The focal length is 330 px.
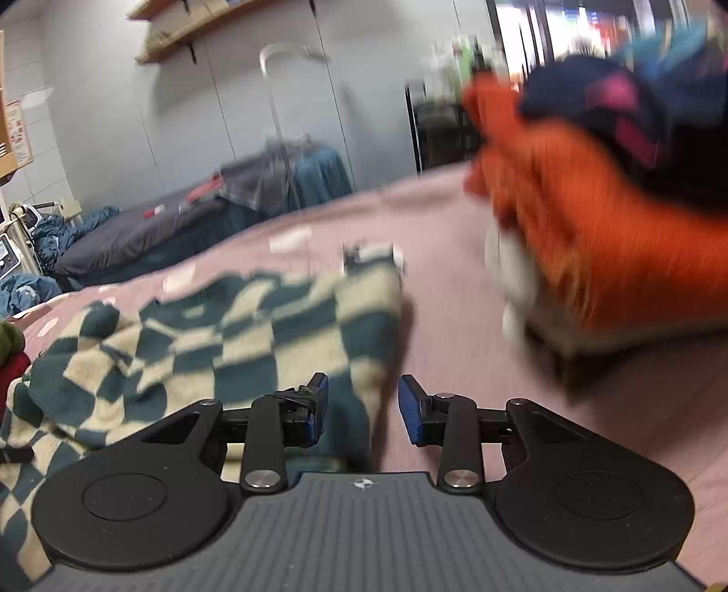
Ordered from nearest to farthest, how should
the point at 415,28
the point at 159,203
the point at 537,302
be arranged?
1. the point at 537,302
2. the point at 415,28
3. the point at 159,203

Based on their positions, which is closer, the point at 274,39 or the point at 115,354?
the point at 115,354

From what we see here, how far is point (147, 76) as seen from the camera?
1270 mm

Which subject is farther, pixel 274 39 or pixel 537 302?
pixel 274 39

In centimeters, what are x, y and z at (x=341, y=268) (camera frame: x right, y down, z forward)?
(-2.6, -3.1, 35.8)

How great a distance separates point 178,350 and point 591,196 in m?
0.342

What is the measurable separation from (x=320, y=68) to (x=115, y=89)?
1.353 metres

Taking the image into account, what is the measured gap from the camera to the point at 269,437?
0.233 ft

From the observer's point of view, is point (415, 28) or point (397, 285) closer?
point (397, 285)

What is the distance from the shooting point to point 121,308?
0.472m

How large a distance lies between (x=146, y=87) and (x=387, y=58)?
1.335 m

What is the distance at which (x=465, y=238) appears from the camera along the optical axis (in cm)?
31.8

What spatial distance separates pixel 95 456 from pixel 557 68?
0.223 meters

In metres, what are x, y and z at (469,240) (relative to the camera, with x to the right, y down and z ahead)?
(0.099, -0.055, 0.311)

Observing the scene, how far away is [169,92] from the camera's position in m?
1.323

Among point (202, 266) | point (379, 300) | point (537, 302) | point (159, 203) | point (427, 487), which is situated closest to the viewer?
point (427, 487)

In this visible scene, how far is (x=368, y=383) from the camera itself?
19.1 cm

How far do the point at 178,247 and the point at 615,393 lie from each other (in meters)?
1.152

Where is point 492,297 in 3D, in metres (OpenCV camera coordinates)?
(0.094, 0.000, 0.241)

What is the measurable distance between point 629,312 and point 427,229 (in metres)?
0.299

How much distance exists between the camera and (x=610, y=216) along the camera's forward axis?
0.076 meters

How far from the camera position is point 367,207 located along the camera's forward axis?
0.464 m

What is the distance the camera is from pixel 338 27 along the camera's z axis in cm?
106.0
